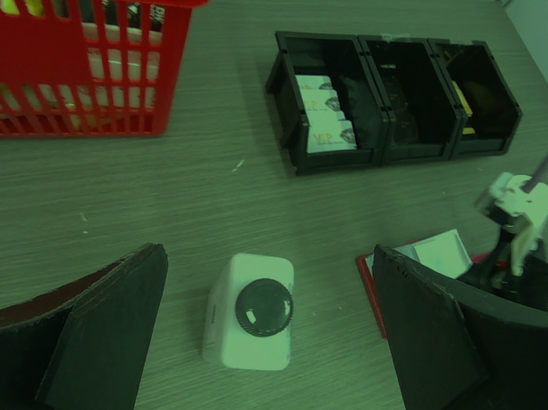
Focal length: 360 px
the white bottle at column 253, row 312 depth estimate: 8.4 inches
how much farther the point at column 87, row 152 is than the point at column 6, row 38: 5.9 inches
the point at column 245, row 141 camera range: 18.4 inches
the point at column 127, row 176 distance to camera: 16.1 inches
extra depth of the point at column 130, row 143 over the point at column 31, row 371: 14.1 inches
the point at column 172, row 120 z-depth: 17.7 inches
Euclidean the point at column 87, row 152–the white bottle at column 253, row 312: 12.1 inches
